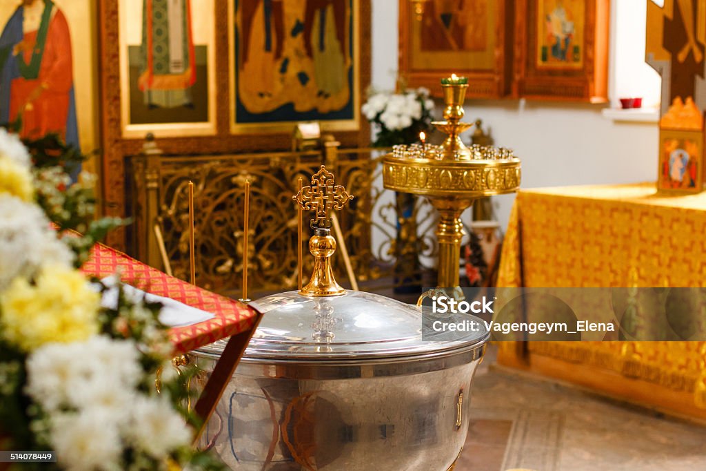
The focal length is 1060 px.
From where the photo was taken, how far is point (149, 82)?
265 inches

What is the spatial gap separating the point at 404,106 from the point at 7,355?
20.1 feet

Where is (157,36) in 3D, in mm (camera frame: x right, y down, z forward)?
(-1236, -1257, 6711)

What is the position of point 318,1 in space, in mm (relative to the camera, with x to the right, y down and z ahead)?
(-237, -1623, 7383)

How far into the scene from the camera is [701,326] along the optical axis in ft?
15.1

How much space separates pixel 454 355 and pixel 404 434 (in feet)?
0.68

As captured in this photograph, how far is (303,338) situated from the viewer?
86.5 inches

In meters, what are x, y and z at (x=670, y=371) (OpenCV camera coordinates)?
(1.41, 0.61, 4.73)

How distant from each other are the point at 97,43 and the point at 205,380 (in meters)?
4.64

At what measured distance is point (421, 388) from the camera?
2.15 m

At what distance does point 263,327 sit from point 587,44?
4.51 meters

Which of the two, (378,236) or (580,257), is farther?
(378,236)

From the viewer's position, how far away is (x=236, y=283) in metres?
6.62

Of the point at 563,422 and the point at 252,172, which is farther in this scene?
the point at 252,172

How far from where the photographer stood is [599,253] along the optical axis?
16.5 feet

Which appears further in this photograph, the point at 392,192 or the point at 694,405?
the point at 392,192

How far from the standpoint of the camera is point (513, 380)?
17.8 feet

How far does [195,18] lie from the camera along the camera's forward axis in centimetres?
684

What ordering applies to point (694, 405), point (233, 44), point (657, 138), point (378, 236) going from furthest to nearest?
point (378, 236) > point (233, 44) > point (657, 138) > point (694, 405)

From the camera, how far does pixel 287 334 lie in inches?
87.4

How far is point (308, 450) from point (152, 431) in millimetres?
1162

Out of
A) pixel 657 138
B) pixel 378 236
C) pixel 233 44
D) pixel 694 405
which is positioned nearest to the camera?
pixel 694 405

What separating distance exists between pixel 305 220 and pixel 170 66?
131cm
